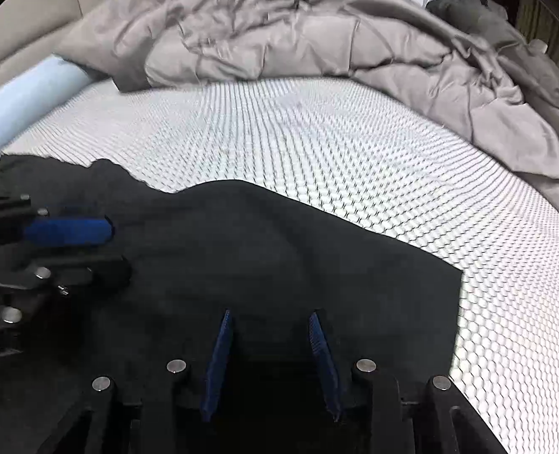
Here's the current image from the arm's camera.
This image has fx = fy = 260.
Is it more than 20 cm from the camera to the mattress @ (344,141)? yes
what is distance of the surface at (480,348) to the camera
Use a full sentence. The camera's distance to the surface at (480,348) comes out to 13.3 cm.
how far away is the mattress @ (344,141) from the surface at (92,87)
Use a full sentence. The 3D distance between the surface at (92,87) and the mattress @ (344,141) comes to 69.5 cm.
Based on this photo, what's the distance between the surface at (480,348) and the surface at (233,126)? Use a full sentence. distance from the surface at (480,348) to the surface at (233,126) is roughly 34.7 cm
